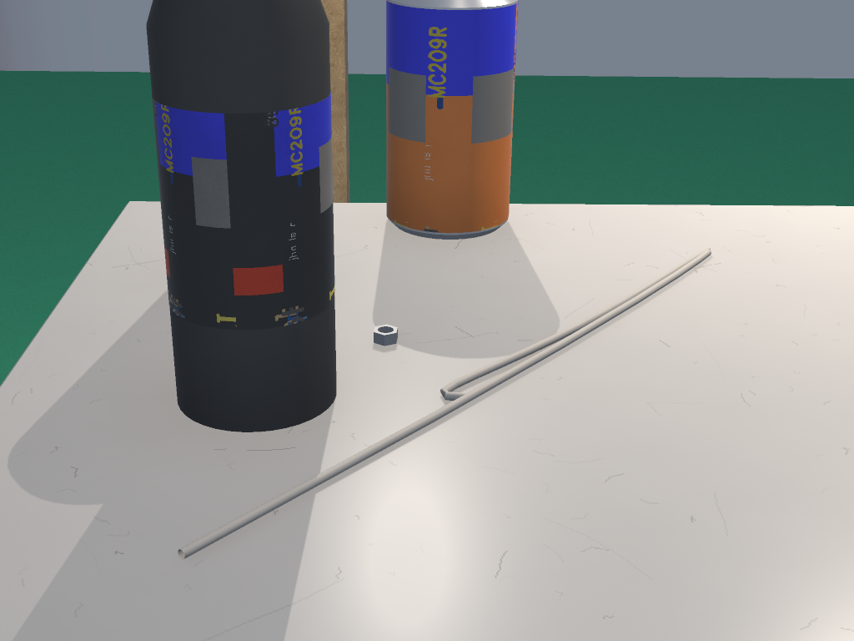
> Tell me: the spot at pixel (67, 598) or the nut at (385, 335), which is nearer the camera?
spot at pixel (67, 598)
> Tell me which of the spot at pixel (218, 239) and the spot at pixel (563, 383) sits nearer to the lens.
spot at pixel (218, 239)
> Give me the range from the camera to the spot at pixel (640, 598). Measure in millimeters. Number only.
328
> What's the camera's distance to the spot at pixel (453, 324)? Measure in millimeters. Number only.
501
> Tell me the distance between the camera and the spot at pixel (246, 204). Measure in millimeters. Number only.
378
> Please report the distance between the lens and the spot at pixel (273, 609). Measure in millimeters. Number only.
321
> what's the real distance the spot at pixel (273, 609) to the spot at pixel (67, 598)
Measure in millimeters. Number only.
58
> how far away is the spot at pixel (563, 383) from the nut at (385, 335)
Measure in millimeters. Number only.
78
